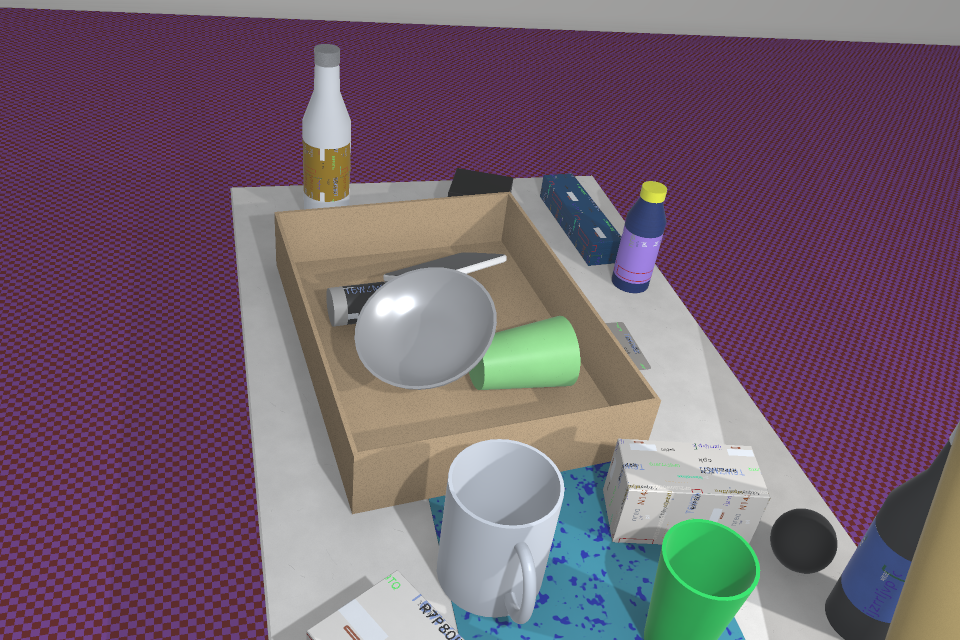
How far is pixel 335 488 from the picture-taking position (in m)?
0.809

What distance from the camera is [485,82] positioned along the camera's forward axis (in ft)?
10.272

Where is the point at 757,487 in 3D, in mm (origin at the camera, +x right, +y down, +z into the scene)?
(243, 147, 768)

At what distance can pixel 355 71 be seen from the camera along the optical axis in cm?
308.2

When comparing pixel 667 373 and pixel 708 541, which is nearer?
pixel 708 541

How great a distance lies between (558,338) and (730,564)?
0.300m

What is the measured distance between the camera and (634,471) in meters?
0.767

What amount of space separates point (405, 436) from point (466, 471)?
0.507ft

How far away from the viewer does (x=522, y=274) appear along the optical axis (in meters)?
1.110

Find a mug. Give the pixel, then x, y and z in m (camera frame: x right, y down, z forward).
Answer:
[493,549], at (0.010, 0.174, 0.665)

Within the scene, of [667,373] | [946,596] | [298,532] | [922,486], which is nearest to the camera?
[946,596]

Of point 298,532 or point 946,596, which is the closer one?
point 946,596

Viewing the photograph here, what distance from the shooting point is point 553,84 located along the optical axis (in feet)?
10.447

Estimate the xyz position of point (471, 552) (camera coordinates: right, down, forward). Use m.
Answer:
(-0.007, 0.180, 0.676)

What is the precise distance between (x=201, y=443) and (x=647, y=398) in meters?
1.057

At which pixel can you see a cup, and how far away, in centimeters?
(705, 570), 70.2 centimeters

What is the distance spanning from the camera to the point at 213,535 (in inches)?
58.42

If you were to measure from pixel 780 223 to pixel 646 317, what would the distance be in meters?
1.648

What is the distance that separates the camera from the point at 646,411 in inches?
33.15
